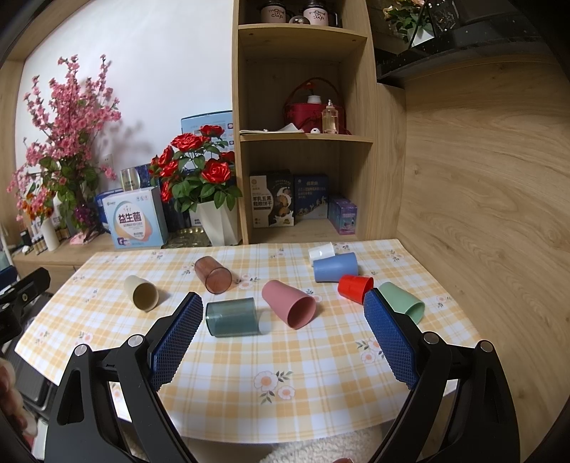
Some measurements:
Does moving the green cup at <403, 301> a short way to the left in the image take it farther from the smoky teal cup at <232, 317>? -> no
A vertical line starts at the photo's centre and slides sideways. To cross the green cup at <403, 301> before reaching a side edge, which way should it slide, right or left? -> right
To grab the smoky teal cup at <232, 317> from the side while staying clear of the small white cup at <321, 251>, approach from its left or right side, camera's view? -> left
